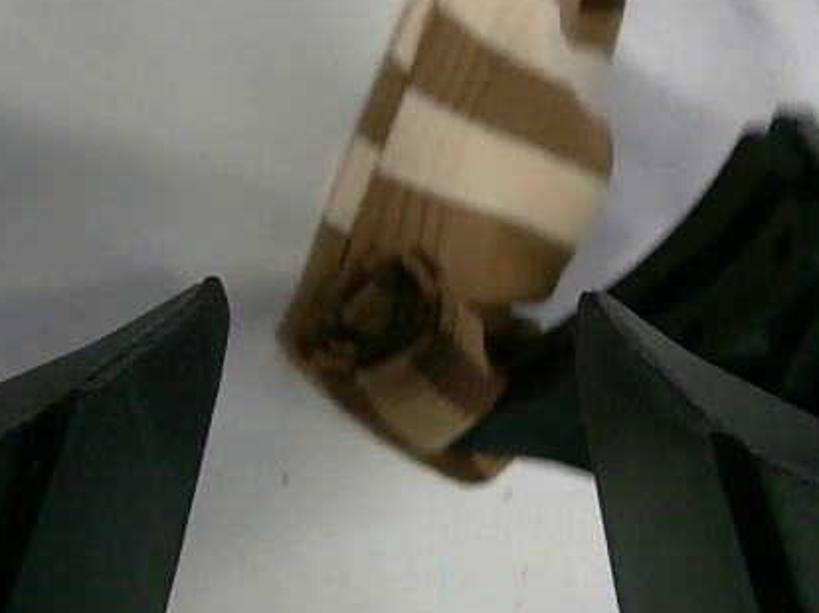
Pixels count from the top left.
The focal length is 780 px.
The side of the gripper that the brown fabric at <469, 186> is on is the right.
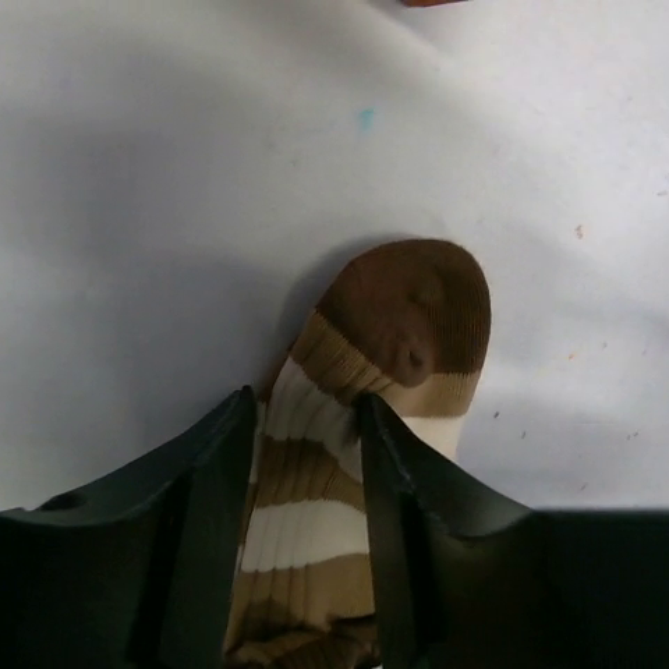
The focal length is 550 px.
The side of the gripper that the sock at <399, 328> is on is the right.
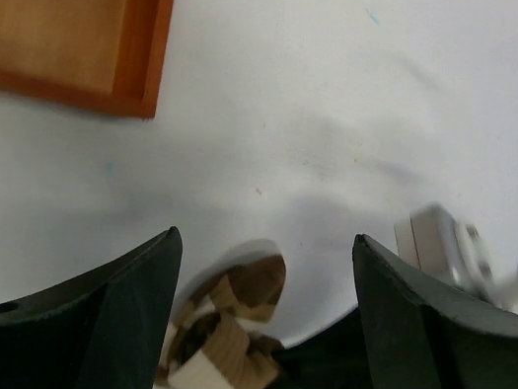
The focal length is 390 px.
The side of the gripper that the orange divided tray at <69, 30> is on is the left.
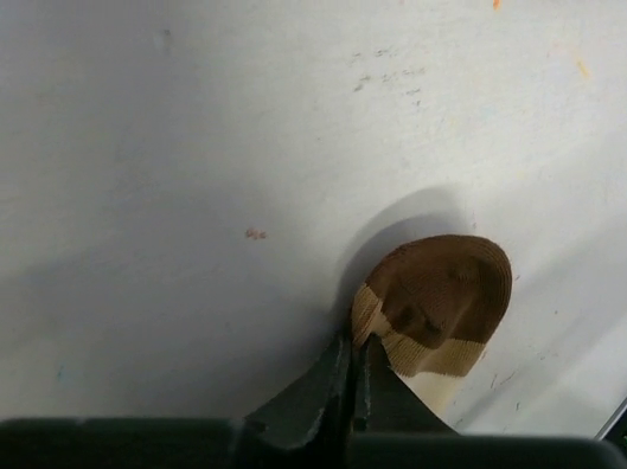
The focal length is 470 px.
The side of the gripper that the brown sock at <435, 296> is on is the right.
